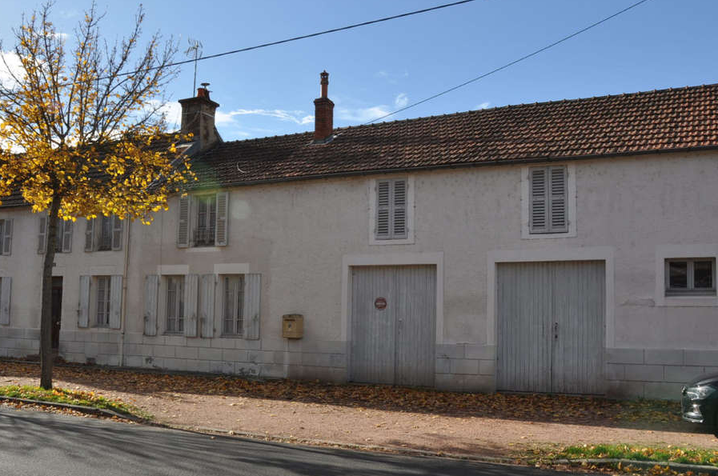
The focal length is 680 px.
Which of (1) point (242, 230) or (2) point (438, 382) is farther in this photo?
(1) point (242, 230)

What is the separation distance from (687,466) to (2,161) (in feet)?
38.8

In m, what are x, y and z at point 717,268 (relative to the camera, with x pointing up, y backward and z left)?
(-0.55, -12.53, -6.42)

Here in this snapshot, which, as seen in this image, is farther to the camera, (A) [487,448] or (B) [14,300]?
(B) [14,300]

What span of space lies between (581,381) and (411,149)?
20.8ft

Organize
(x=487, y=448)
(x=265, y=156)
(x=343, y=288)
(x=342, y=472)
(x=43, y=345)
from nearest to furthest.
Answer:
(x=342, y=472) < (x=487, y=448) < (x=43, y=345) < (x=343, y=288) < (x=265, y=156)

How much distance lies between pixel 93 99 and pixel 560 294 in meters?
9.76

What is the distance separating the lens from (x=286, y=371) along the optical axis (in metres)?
15.8

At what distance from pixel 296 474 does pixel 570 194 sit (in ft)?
29.9

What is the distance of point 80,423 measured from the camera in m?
9.66

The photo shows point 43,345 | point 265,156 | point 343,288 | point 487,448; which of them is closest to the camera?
point 487,448

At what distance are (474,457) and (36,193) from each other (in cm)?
929

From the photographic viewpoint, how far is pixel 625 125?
47.0 ft

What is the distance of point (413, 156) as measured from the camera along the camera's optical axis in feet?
51.0

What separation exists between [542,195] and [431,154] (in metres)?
2.68

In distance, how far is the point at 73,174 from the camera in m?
12.6

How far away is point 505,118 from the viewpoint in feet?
53.4

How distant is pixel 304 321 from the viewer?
15.8 meters

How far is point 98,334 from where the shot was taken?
1845 cm

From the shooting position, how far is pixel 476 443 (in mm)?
9072

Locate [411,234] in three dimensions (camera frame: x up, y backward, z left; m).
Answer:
(0.06, -15.03, -1.13)

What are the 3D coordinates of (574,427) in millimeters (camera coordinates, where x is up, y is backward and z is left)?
(-2897, -10467, -3279)

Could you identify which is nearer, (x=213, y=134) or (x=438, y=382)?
(x=438, y=382)
